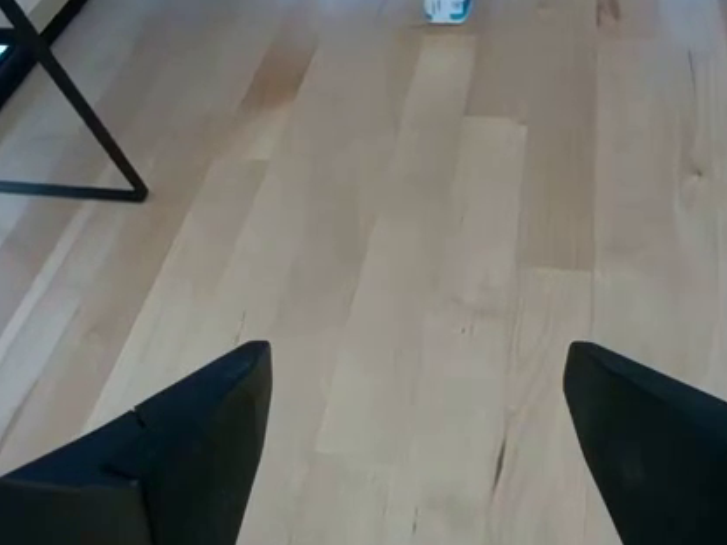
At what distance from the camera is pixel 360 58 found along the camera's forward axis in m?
0.49

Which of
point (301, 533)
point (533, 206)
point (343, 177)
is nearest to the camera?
point (301, 533)

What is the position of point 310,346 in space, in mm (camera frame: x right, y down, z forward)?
(-32, 45, 340)

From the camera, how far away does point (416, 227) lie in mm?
379

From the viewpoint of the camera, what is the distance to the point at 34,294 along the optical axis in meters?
0.40

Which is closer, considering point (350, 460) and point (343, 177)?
point (350, 460)

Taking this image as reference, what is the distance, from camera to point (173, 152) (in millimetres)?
457

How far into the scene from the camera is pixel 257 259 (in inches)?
15.10

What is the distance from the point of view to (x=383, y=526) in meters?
0.28

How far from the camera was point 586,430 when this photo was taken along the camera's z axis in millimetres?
96

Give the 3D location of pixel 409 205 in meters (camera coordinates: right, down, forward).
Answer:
(0.032, -0.046, 0.390)

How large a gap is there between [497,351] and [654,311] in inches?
3.64

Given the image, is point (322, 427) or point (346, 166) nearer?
point (322, 427)

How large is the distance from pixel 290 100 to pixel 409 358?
0.843 ft

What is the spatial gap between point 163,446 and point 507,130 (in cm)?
39.2

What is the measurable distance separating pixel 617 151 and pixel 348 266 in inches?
7.99

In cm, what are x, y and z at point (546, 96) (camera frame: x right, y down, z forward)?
(13.9, -13.3, 42.9)

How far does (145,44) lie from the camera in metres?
0.55

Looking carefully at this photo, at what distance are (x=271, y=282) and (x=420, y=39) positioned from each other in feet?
0.87

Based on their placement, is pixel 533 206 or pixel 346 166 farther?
pixel 346 166

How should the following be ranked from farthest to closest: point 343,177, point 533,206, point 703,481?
1. point 343,177
2. point 533,206
3. point 703,481

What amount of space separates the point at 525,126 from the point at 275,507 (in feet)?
1.01

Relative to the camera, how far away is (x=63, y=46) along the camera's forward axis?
571 millimetres
